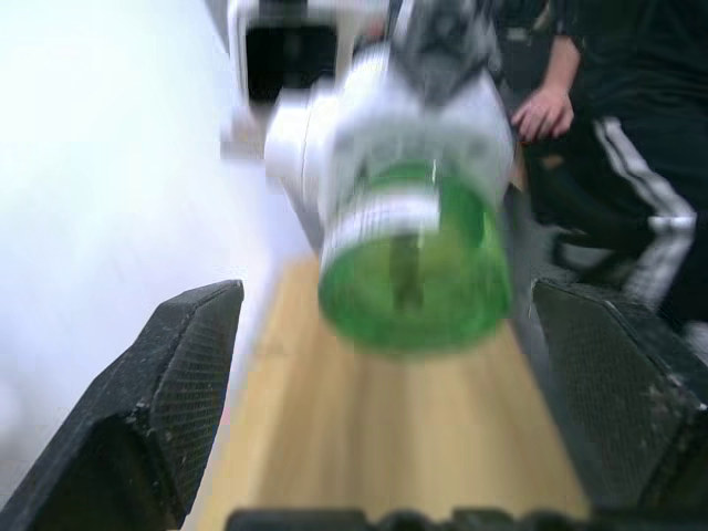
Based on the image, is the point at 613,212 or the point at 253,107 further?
the point at 613,212

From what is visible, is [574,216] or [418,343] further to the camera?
[574,216]

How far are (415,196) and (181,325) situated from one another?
0.063 metres

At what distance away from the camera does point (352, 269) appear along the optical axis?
109mm

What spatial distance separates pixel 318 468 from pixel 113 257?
24.3 centimetres

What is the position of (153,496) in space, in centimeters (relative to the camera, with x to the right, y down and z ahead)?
(-2.8, 3.4, 6.3)

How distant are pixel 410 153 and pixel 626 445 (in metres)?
0.085

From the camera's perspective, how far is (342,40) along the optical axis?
195mm

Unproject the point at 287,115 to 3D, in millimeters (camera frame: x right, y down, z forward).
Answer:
(-20, -47, 142)

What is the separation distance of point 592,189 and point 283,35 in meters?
0.944

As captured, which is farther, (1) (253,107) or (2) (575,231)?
(2) (575,231)

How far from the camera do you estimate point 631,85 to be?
899 mm

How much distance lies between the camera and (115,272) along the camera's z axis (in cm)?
36.2

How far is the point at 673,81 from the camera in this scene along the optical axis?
2.865 ft

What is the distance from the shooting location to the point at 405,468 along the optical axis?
32.0cm

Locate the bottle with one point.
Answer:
(414, 259)

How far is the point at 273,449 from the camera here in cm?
38.5

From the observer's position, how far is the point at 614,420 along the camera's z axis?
0.072m
